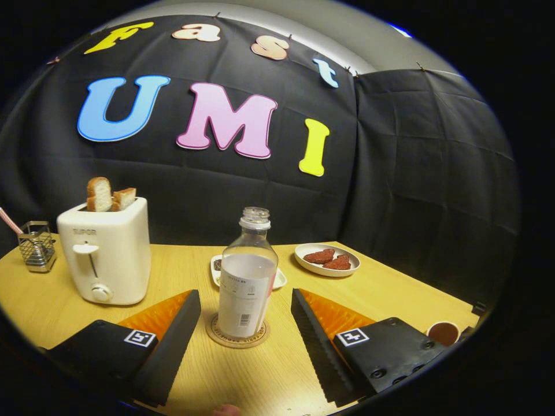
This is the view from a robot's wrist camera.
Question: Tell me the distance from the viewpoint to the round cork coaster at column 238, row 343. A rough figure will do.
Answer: 7 inches.

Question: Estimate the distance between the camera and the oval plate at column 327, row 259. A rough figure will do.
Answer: 21 inches.

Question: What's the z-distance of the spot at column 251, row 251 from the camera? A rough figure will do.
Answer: 7 inches.

